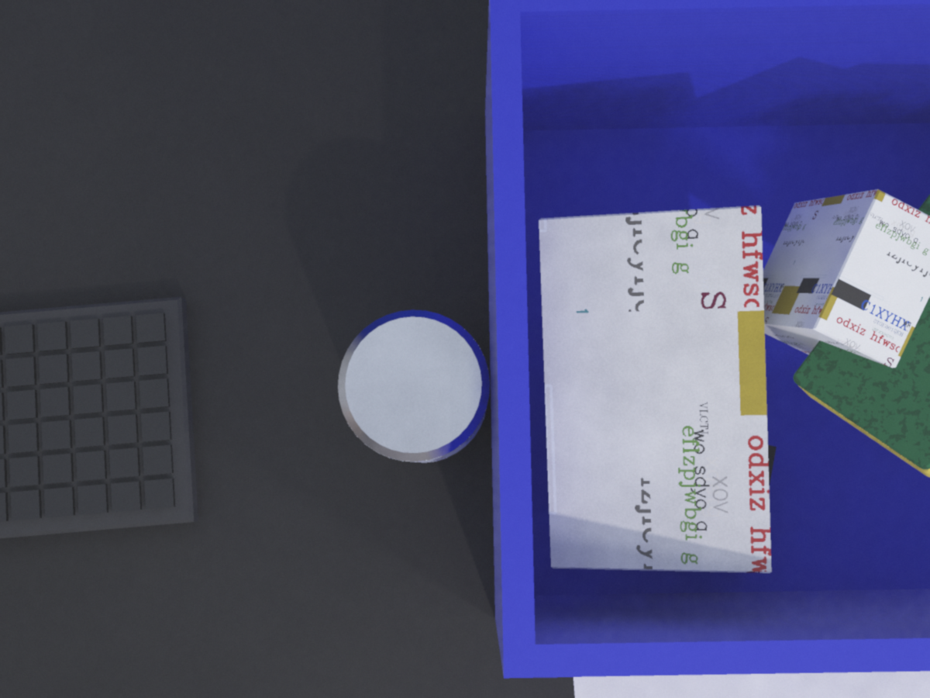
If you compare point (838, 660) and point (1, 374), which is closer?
point (838, 660)

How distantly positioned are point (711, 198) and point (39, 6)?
426 mm

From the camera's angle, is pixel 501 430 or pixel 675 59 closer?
pixel 501 430

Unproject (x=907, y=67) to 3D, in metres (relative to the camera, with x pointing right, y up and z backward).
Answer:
(0.228, 0.144, -0.543)

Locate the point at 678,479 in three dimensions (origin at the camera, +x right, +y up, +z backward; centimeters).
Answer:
(9.7, -5.9, -47.8)

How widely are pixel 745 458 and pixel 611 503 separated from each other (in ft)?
0.208

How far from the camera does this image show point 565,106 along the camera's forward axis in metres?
0.593

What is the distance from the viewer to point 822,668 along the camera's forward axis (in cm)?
43.6

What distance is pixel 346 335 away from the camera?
0.624 meters

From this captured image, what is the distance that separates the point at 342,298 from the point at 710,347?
241mm

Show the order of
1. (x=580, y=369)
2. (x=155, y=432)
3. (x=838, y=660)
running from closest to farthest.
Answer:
(x=838, y=660), (x=580, y=369), (x=155, y=432)

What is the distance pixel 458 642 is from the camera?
604mm

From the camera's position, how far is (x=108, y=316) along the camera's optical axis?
612 millimetres

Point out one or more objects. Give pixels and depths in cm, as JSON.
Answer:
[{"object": "can", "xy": [415, 386], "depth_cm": 51.0}]

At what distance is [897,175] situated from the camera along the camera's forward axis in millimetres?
629

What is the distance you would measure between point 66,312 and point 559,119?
308mm

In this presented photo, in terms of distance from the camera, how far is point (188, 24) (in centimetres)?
64.6

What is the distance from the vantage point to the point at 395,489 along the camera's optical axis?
2.013ft
